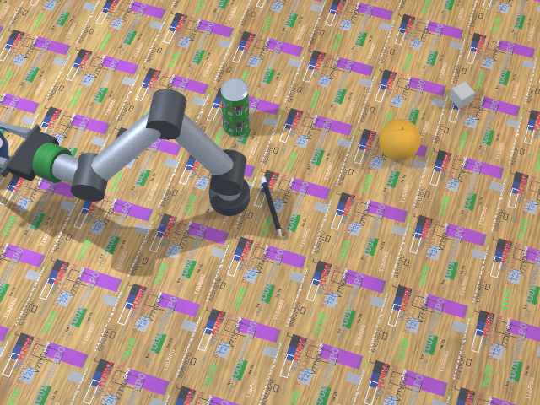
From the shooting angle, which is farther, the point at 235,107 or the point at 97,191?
the point at 235,107

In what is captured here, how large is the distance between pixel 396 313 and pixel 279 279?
22.5cm

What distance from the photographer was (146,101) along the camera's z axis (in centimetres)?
208.3

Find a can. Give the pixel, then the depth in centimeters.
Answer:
(234, 106), 194.6 centimeters

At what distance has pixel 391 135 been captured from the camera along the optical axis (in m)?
1.966

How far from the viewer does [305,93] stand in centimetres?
209.7

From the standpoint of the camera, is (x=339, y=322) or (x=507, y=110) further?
(x=507, y=110)

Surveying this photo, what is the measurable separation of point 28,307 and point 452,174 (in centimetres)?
85.5

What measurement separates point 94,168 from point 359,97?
61.6cm

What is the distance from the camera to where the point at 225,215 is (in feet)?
6.405

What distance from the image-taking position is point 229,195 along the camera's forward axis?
6.213 ft

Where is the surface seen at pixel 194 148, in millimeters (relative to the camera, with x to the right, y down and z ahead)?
(-133, -96, 1783)

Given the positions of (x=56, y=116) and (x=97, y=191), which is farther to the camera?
(x=56, y=116)

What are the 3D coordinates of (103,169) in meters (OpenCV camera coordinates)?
(-0.287, -0.057, 1.747)

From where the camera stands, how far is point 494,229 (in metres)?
1.947

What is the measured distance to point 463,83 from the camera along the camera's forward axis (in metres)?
2.069

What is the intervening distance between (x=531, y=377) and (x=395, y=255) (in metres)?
0.331

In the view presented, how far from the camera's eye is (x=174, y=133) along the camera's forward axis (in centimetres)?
172.9

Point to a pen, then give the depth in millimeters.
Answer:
(271, 205), 1957 millimeters
